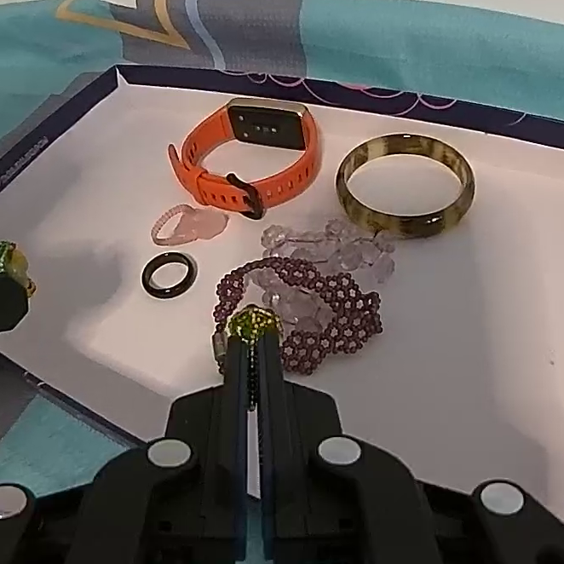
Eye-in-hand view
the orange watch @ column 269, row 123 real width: 6.7 centimetres
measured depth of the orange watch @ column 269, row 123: 25.5 centimetres
